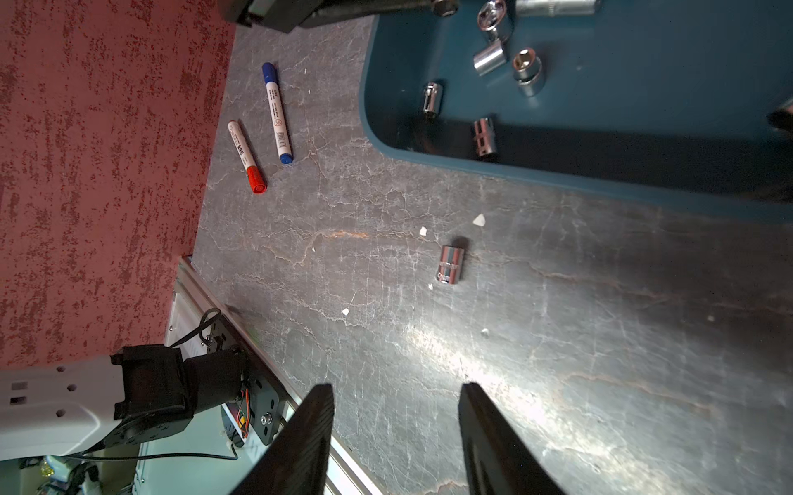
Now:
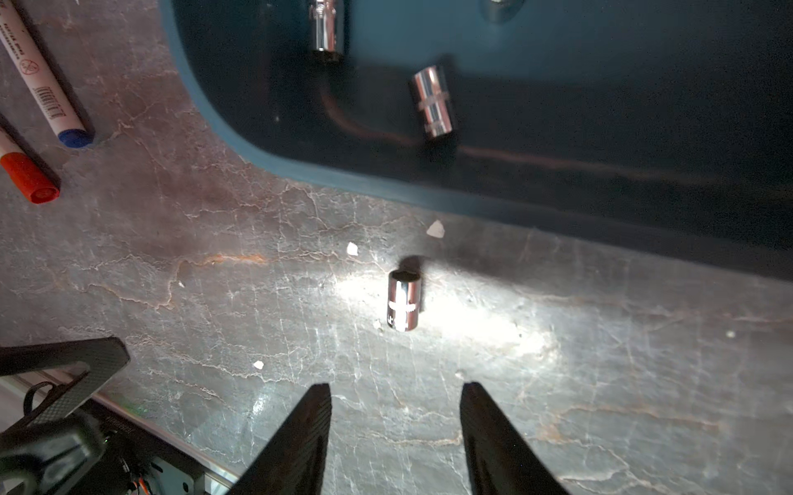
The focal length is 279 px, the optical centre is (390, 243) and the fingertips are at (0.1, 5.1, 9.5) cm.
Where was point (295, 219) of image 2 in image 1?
[392, 210]
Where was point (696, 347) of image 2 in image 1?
[680, 327]
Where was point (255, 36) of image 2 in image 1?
[393, 103]
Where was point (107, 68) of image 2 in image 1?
[312, 124]
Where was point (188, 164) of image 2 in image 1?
[339, 175]
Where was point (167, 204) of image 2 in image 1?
[320, 198]
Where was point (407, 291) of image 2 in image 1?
[453, 254]
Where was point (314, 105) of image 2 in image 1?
[417, 141]
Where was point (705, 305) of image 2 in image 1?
[685, 289]
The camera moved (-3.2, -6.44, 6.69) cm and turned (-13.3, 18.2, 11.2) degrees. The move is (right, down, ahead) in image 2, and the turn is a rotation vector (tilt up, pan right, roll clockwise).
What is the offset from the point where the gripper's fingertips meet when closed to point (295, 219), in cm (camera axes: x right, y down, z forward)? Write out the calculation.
Match in image 1: (392, 210)
Lens distortion: small
Without the rotation = (392, 210) rotated by (13.3, -18.2, -11.2) degrees = (284, 147)
Parallax in y = 147 − 219 = -72 px
Pixels from centre = 147 − 243 = -96 px
Depth = (focal length × move down − pixels from centre × move ahead) / parallax = (279 × (-6.44) − (-96) × 6.69) / (-72) = (-1796.76 − (-642.24)) / (-72) = -1154.52 / (-72) = 16.0 cm
Right of the camera = (x − centre x) × depth / focal length = (295 − 390) × 16.0 / 279 = -5.4 cm
Down from the camera = (y − centre y) × depth / focal length = (219 − 243) × 16.0 / 279 = -1.4 cm
Offset = (right, down, depth) − fingertips = (-5.4, -1.4, 16.0) − (0.1, 5.1, 9.5) = (-5.5, -6.5, 6.5) cm
If I closed now, would that point be between the fingertips? no
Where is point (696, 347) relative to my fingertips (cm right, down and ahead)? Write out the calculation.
Match in image 1: (680, 327)
Lens distortion: small
Without the rotation = (680, 327) rotated by (13.3, -18.2, -11.2) degrees = (537, 213)
Parallax in x = 537 − 696 = -159 px
Pixels from centre = 537 − 390 = 147 px
Depth = (focal length × move right − pixels from centre × move ahead) / parallax = (279 × (-3.2) − 147 × 6.69) / (-159) = (-892.8 − 983.43) / (-159) = -1876.23 / (-159) = 11.8 cm
Right of the camera ≈ 13.0 cm
Down from the camera ≈ 4.1 cm
Offset = (right, down, depth) − fingertips = (13.0, 4.1, 11.8) − (0.1, 5.1, 9.5) = (12.9, -1.0, 2.3) cm
If I closed now, would that point be between the fingertips? no
